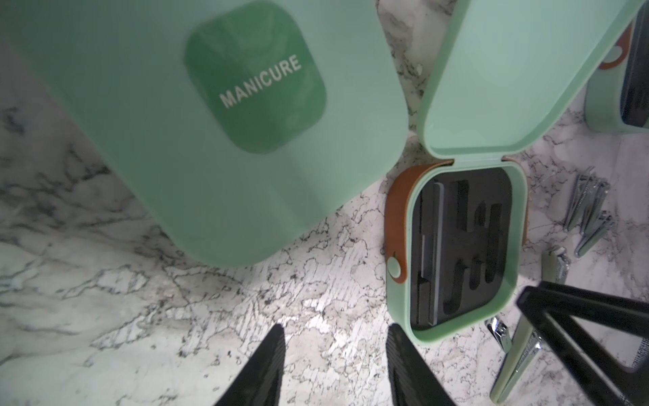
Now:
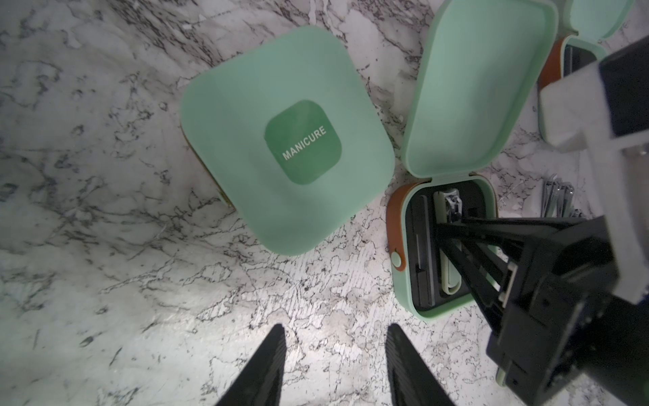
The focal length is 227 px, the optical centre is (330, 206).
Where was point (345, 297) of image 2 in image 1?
[322, 312]
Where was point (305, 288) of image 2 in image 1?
[266, 301]
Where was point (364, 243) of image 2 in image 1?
[353, 242]
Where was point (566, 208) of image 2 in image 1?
[596, 209]
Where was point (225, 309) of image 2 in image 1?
[140, 331]
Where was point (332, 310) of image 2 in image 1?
[303, 328]
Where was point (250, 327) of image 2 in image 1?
[182, 354]
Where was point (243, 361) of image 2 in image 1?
[172, 398]
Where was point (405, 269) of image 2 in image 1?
[406, 280]
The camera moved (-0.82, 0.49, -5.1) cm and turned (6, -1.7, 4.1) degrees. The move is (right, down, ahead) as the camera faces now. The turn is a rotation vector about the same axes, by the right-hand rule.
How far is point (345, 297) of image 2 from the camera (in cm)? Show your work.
In image 1: (322, 312)
Lens distortion: small, but non-square pixels can throw off triangulation
Estimated depth ≈ 17.6 cm
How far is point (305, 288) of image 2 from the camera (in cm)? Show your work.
In image 1: (266, 301)
Lens distortion: small
With the camera's turn undone = (266, 301) rotated by (-6, 1.7, -4.1) degrees = (278, 334)
Shift in y = 334 − 288 = 46 px
Pixels from centre = 334 − 206 = 128 px
Depth = (focal length × move down − pixels from centre × move ahead) / shift = (227 × 0.49 − 128 × (-5.1)) / 46 = (111.23 − (-652.8)) / 46 = 764.03 / 46 = 16.6 cm
